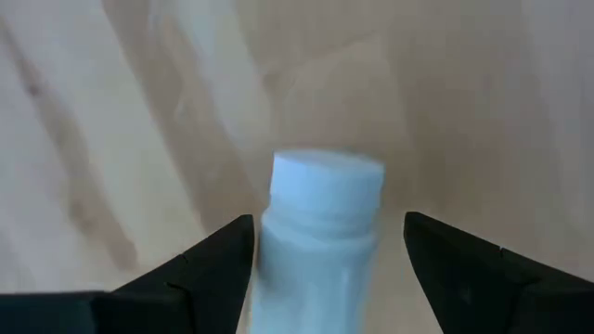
Question: Give the horizontal offset in the image from the fingertips to the bottle located at 318,235. (in millimeters) Roughly is fine. Count left as positive.
Answer: 4

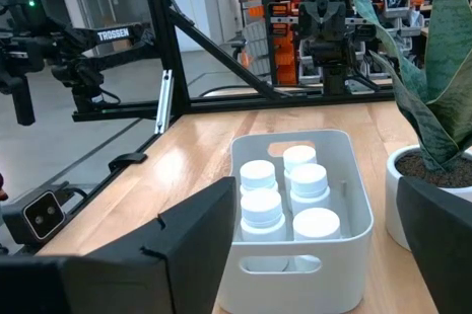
Question: Give the horizontal offset in the image from the fingertips to the spiky green plant located at 459,97. (in millimeters) Roughly is fine. Positive means left.
Answer: -114

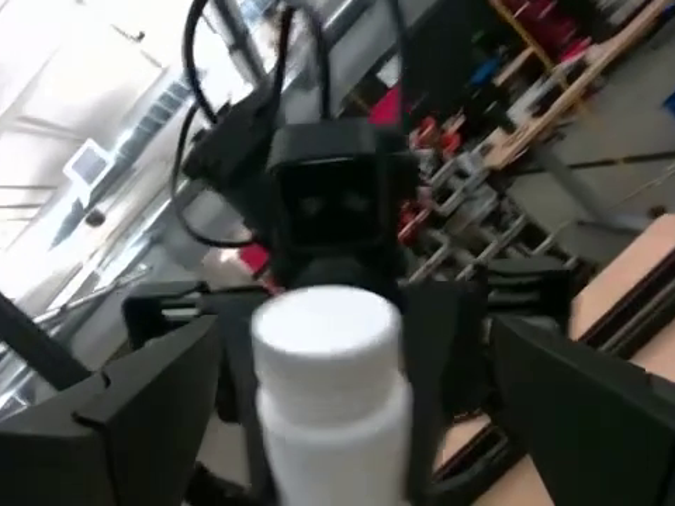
Question: Give the horizontal offset in the image from the fingertips to the bottle located at 333,391. (in millimeters) Roughly is fine. Count left as positive.
Answer: 5

